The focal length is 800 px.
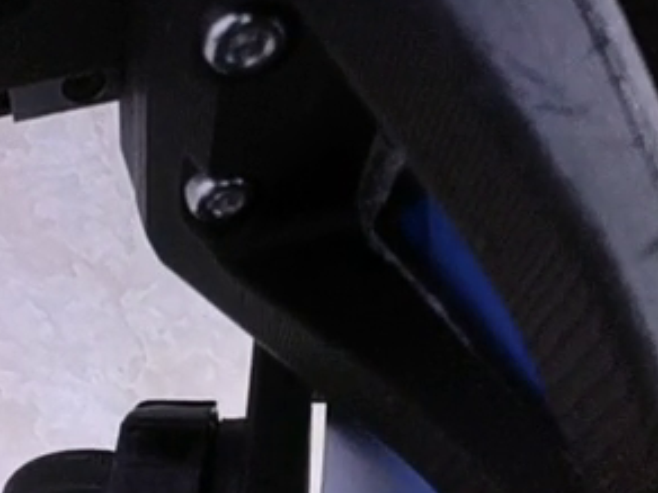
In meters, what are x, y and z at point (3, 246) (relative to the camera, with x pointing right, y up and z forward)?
(-0.166, 0.000, 0.384)

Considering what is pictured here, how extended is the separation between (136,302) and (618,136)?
380mm

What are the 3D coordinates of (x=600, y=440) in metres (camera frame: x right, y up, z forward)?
(0.016, -0.012, 0.045)

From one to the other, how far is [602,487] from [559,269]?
0.015 m

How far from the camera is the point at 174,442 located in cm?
10.9

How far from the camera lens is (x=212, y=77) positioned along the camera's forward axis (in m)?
0.065

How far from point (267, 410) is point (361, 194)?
41mm

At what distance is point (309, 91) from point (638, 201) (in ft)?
0.112

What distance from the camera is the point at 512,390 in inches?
2.55

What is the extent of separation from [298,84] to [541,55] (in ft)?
0.093

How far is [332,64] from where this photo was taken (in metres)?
0.068

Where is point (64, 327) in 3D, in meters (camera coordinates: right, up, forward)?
(-0.127, -0.039, 0.369)

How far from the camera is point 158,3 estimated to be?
0.067 meters

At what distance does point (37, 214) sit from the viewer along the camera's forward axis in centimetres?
41.0

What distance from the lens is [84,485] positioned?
0.422ft

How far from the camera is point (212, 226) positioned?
8.0 cm

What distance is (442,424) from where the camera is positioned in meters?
0.063
